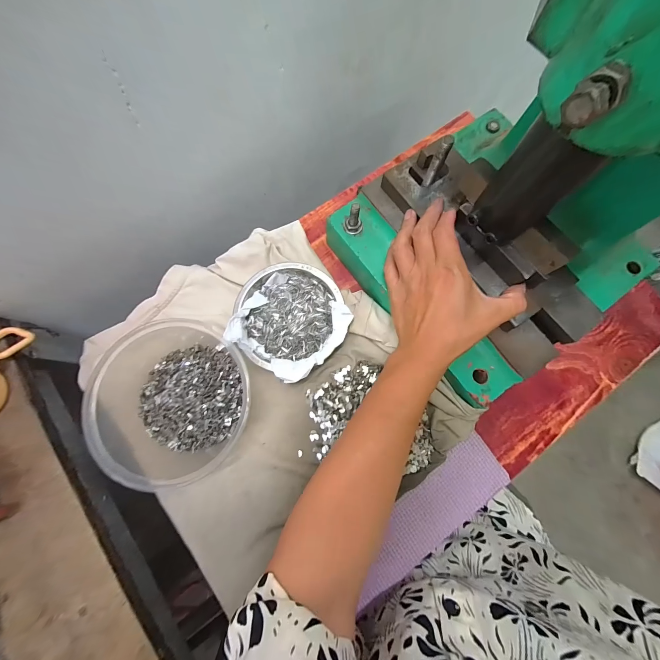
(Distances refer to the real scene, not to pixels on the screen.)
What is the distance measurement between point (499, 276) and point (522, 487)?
1145 millimetres

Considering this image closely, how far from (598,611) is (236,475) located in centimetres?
32.7

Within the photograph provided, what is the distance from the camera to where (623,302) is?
0.353 meters

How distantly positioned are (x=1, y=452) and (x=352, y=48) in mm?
580

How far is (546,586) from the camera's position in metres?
0.263

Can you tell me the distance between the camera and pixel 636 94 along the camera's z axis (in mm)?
112

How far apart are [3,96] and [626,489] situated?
1.656 m

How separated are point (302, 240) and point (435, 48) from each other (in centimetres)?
30.6

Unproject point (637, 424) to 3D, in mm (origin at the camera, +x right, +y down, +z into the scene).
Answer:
(1125, 345, 1036)

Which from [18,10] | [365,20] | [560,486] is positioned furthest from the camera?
[560,486]

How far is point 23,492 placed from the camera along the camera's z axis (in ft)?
0.870

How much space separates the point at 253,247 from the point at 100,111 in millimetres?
237

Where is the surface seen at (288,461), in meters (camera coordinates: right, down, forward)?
(-0.043, 0.138, 0.296)

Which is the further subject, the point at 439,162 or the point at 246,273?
the point at 246,273

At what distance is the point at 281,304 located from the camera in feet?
1.106

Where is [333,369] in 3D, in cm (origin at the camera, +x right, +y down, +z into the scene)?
(0.4, 4.5, 32.5)

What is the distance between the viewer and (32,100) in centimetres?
26.0

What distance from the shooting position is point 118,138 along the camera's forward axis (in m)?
0.357

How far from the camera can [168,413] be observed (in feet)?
0.915

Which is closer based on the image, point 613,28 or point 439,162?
point 613,28

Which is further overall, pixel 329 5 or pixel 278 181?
pixel 278 181

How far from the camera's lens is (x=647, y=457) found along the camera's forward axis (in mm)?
979

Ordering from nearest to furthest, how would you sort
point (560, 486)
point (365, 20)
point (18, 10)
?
1. point (18, 10)
2. point (365, 20)
3. point (560, 486)
